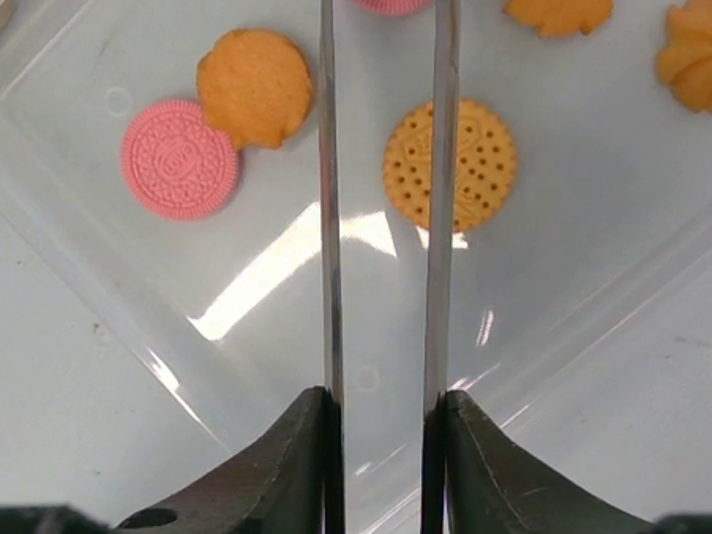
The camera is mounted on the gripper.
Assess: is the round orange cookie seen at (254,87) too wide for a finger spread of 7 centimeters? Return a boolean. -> false
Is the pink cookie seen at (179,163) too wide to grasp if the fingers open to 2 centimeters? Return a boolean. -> true
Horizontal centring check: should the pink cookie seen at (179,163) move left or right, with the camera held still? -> right
